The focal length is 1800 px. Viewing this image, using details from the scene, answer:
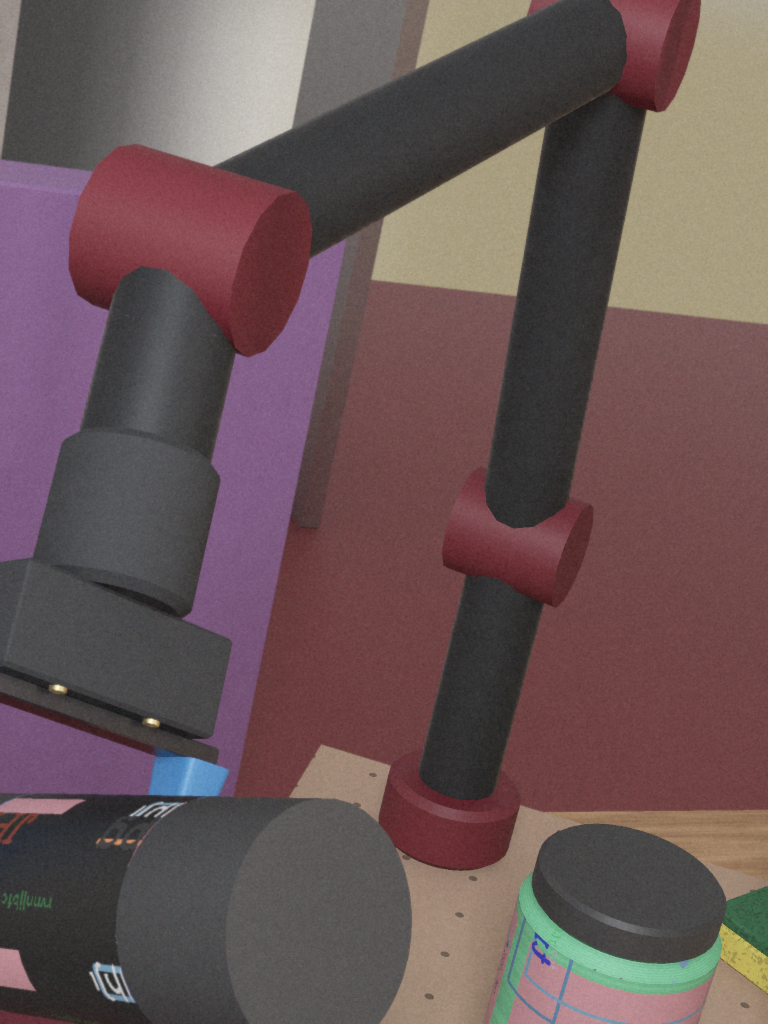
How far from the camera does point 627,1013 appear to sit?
65.3cm

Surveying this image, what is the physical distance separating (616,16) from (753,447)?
4104mm

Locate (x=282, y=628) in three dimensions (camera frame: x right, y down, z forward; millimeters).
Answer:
(-177, 203, 3128)

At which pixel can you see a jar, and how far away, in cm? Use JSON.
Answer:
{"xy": [610, 933], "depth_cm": 64.7}

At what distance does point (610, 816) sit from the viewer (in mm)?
992

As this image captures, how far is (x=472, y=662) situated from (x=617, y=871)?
0.702 ft

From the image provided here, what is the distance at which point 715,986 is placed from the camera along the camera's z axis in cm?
85.9

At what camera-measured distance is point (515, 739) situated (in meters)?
2.924

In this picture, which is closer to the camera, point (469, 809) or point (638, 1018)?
point (638, 1018)

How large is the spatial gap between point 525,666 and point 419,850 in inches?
4.23

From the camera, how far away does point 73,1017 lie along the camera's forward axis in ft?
1.504

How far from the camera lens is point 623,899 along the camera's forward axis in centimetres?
66.0

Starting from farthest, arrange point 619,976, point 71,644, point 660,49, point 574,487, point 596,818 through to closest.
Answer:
1. point 574,487
2. point 596,818
3. point 660,49
4. point 619,976
5. point 71,644

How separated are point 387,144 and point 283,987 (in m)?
0.304

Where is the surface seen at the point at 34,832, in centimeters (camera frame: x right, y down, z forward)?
(-9.1, 8.3, 46.6)

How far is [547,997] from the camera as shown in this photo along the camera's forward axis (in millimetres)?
663

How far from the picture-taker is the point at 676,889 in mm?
674

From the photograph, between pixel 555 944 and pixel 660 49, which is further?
pixel 660 49
